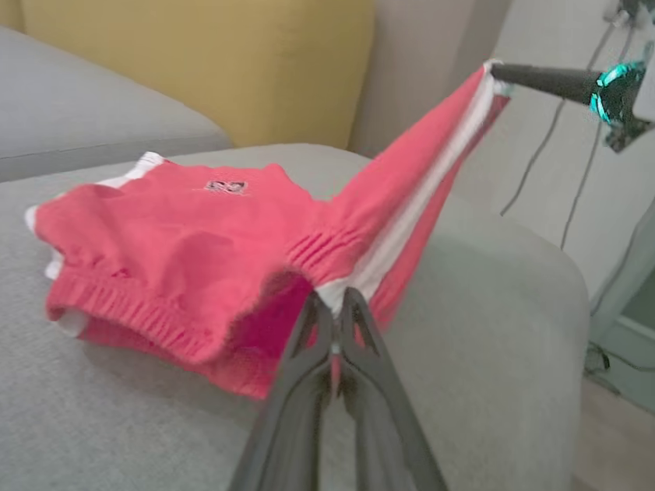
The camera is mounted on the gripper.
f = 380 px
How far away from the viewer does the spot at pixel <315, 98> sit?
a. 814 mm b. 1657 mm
a. 814 mm
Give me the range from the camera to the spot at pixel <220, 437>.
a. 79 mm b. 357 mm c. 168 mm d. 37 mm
c. 168 mm
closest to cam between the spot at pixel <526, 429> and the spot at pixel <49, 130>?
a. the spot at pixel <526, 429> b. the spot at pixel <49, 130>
a. the spot at pixel <526, 429>
